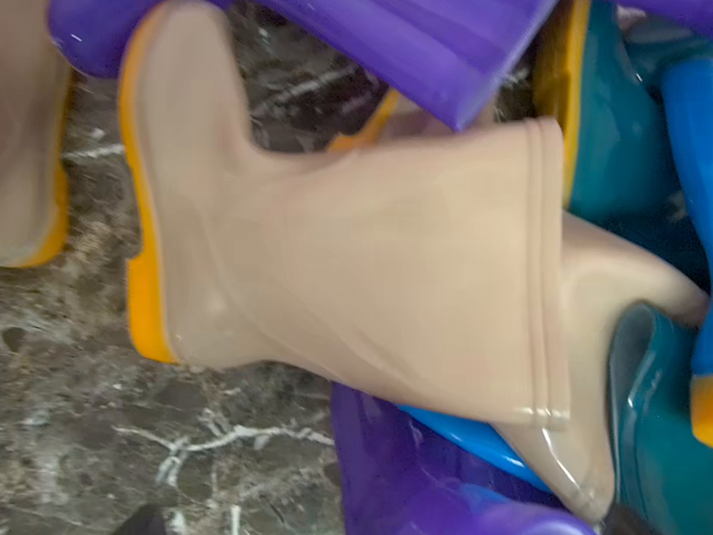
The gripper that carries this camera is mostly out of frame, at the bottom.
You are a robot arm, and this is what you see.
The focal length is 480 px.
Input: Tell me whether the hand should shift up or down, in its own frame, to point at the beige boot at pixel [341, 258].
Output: down
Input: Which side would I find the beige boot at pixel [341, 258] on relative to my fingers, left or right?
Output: left
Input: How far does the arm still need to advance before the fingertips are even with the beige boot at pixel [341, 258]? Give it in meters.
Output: ~0.187 meters
